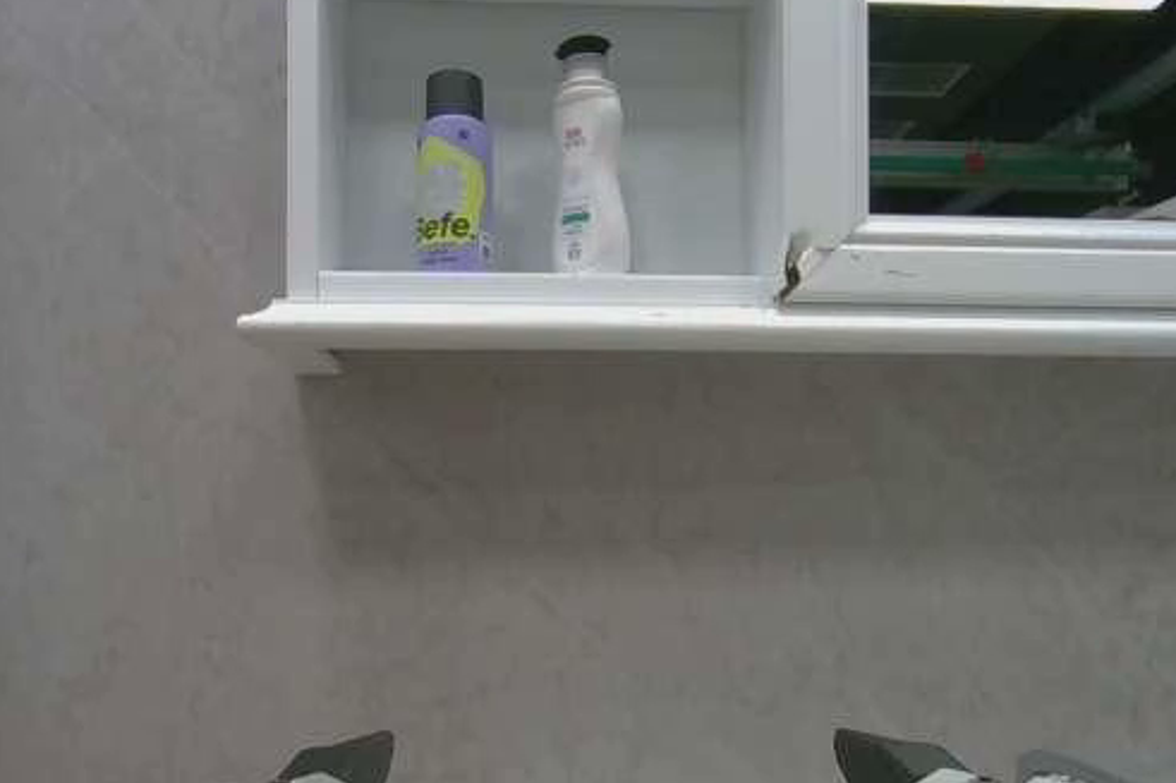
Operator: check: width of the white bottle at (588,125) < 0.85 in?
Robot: No.
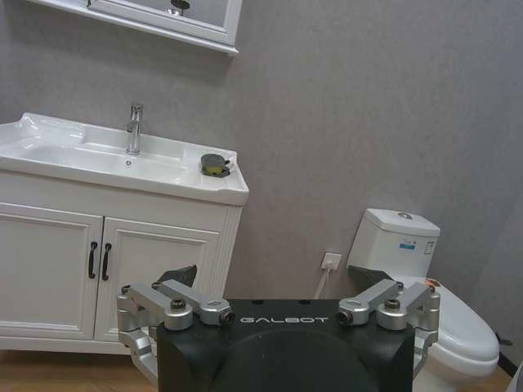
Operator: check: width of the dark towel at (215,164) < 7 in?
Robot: Yes.
